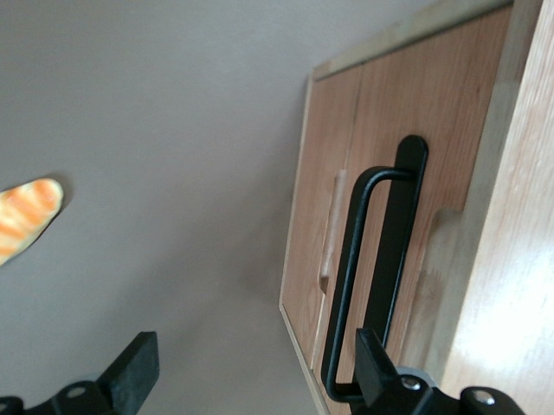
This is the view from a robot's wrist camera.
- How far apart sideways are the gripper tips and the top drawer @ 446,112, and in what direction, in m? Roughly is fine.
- Looks like 0.10 m to the right.
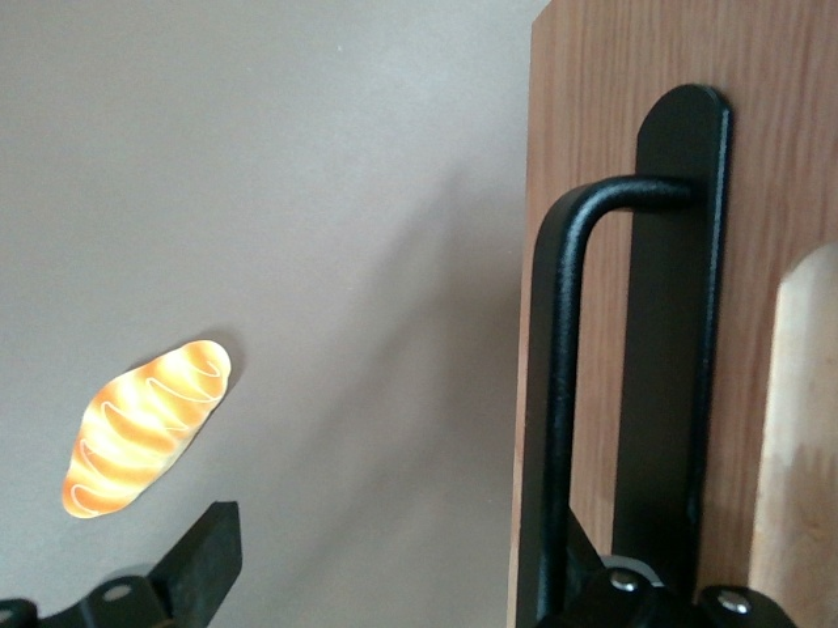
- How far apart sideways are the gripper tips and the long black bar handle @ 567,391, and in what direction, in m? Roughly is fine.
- Looks like 0.04 m to the right.
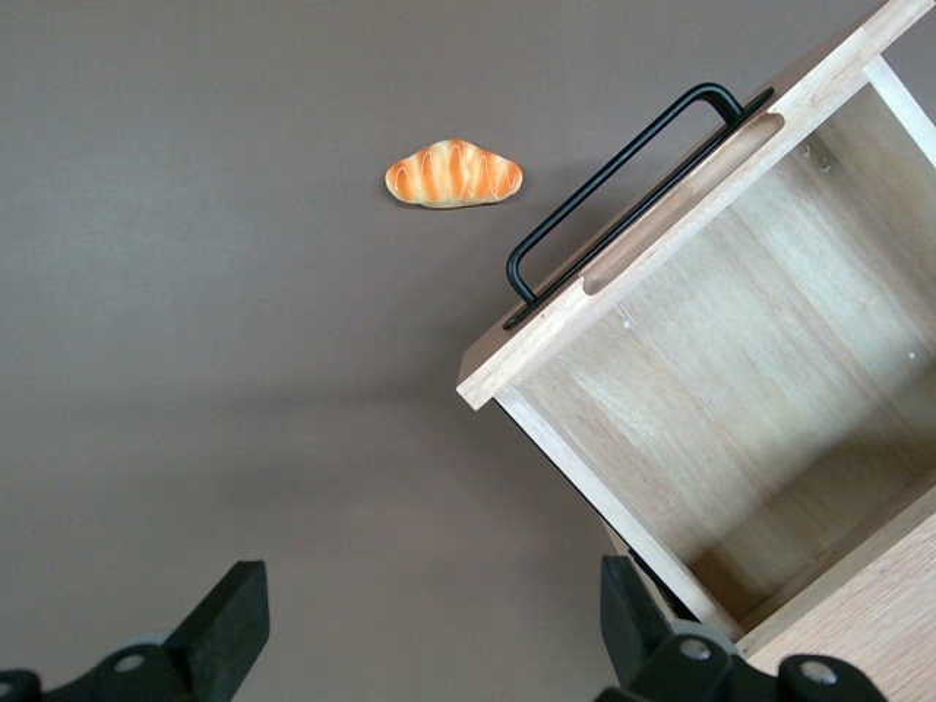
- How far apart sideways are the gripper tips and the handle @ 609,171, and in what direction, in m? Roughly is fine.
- Looks like 0.09 m to the right.
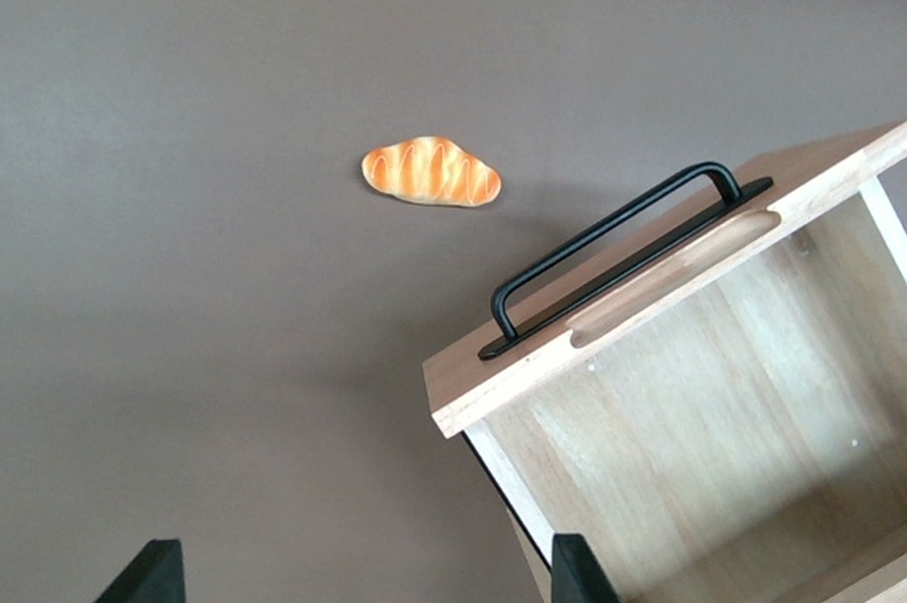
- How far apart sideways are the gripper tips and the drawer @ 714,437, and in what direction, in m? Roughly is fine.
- Looks like 0.23 m to the right.
